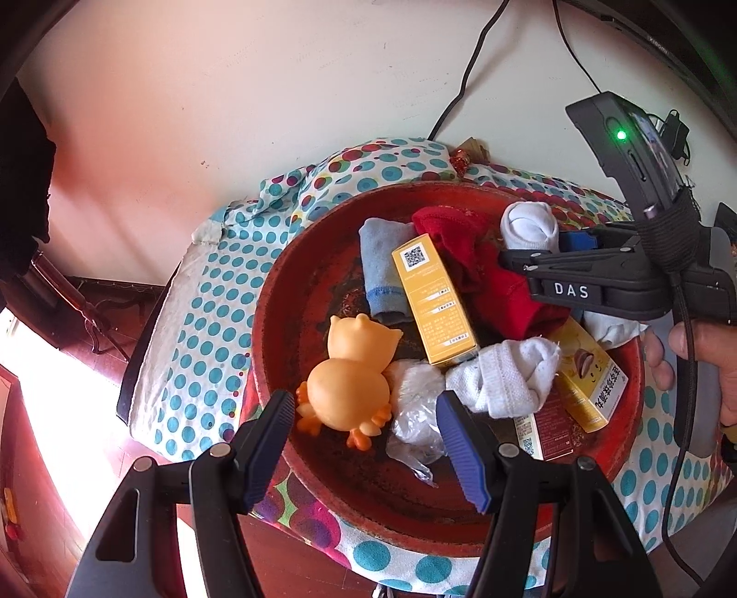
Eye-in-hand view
[request] I need to know which of the loose white sock at pixel (505, 375) and the yellow box at pixel (433, 299) is farther from the camera.
[1] the yellow box
[2] the loose white sock
[reply] 1
[request] I need to know which of the crumpled plastic bag at pixel (415, 410) and the red tray at pixel (277, 285) is farther from the camera.
[1] the red tray
[2] the crumpled plastic bag
[reply] 1
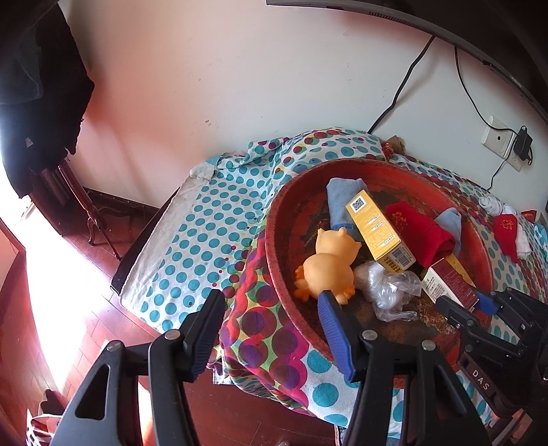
[request] I need to know which of the orange toy duck at pixel (328, 268) and the dotted cloth at pixel (192, 247) is farther from the camera.
[1] the dotted cloth
[2] the orange toy duck
[reply] 1
[request] I need to know which of pixel (199, 258) and pixel (125, 98) is farther from the camera.
[1] pixel (199, 258)
[2] pixel (125, 98)
[reply] 2
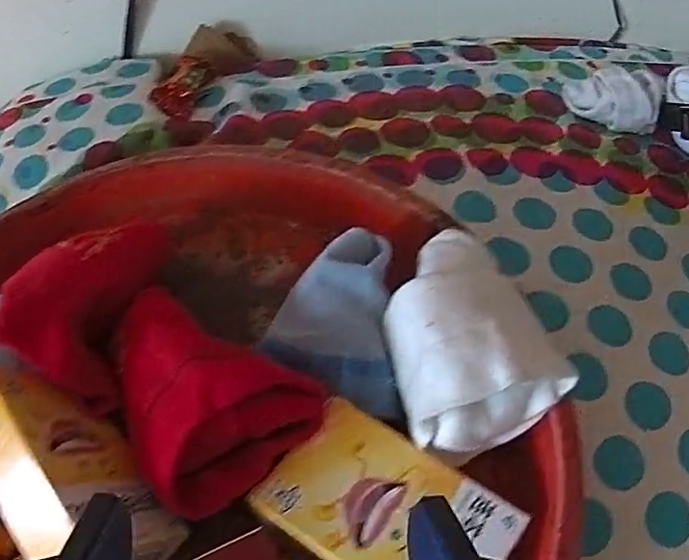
[request] I need to know which of pixel (461, 33) and the worn red basin at pixel (556, 450) is farther from the camera.
[1] the worn red basin at pixel (556, 450)
[2] pixel (461, 33)
[reply] 2
[request] I need to know which of pixel (102, 373) and pixel (616, 31) is farther from the camera.
[1] pixel (102, 373)
[2] pixel (616, 31)
[reply] 2
